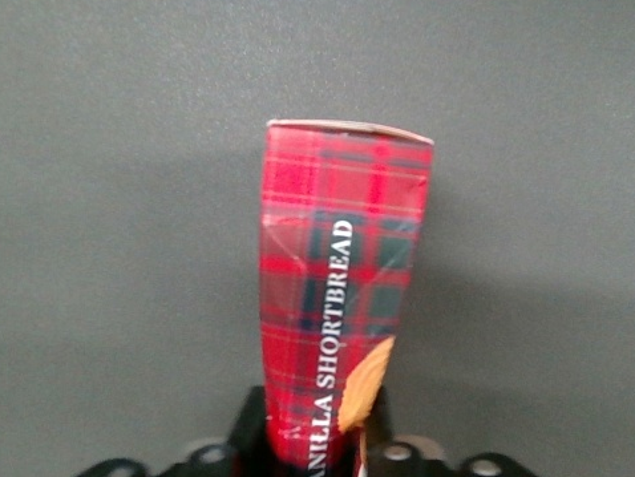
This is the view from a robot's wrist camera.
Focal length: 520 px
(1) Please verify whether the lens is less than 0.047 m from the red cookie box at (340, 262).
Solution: No.
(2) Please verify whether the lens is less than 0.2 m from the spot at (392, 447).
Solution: Yes.
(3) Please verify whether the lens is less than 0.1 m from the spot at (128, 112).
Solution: No.
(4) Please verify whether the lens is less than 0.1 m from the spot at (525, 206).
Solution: No.
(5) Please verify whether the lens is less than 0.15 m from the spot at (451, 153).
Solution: No.
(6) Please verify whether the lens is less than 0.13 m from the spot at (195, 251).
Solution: No.
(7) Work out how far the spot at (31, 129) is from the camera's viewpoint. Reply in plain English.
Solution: 0.228 m from the camera.
